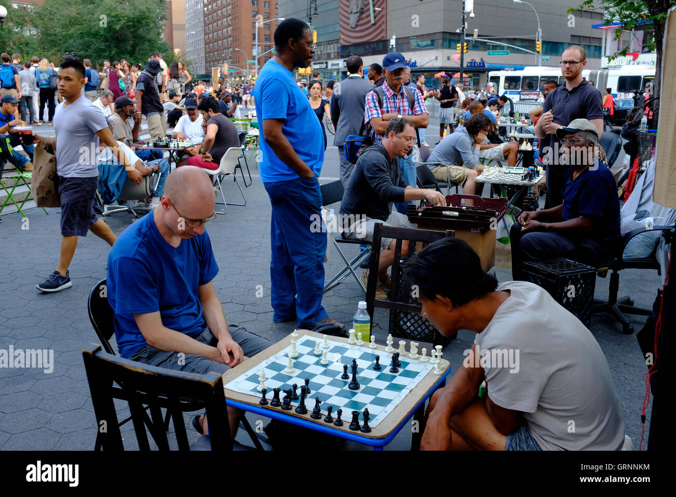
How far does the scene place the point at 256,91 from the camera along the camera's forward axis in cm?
422

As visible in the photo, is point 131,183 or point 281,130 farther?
point 131,183

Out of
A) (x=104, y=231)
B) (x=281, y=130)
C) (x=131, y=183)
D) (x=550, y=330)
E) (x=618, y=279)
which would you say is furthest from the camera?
(x=131, y=183)

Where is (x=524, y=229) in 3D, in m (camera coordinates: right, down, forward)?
(1.64, -0.17, 5.08)

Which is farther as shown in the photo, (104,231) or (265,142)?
(104,231)

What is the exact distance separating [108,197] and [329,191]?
3695 mm

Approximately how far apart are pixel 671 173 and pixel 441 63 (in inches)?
2861

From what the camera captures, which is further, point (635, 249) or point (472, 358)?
point (635, 249)

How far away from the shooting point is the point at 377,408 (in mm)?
2189

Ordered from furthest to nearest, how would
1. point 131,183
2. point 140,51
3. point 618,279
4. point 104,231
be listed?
point 140,51 → point 131,183 → point 104,231 → point 618,279

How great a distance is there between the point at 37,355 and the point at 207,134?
5.52 m

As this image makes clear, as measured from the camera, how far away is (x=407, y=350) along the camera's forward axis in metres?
3.41

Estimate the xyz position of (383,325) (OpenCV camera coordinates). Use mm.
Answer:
(384, 648, 4902)

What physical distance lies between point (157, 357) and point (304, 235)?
185 centimetres

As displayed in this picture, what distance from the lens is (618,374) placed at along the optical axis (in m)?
3.99

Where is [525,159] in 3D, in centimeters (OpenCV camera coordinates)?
(349, -166, 1082)

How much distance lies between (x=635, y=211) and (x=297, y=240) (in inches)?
140

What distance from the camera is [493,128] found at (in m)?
12.0

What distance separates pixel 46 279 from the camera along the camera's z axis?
5730mm

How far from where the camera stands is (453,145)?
8391 mm

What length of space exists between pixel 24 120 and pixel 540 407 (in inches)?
722

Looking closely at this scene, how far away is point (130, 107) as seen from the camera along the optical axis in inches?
354

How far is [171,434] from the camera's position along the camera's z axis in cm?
325
